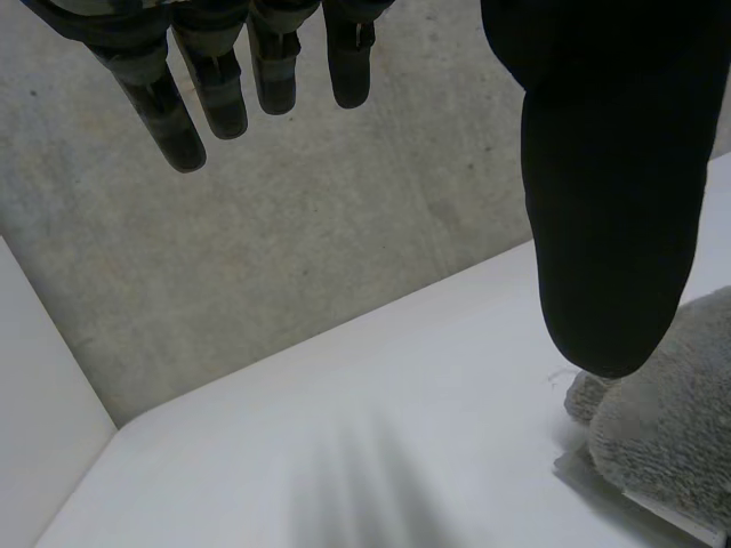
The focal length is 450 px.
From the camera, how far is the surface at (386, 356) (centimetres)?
55 centimeters.
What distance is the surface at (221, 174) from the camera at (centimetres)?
65 centimeters.
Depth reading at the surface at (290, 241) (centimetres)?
69 centimeters.
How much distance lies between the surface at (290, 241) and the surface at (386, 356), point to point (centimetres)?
25 centimeters.
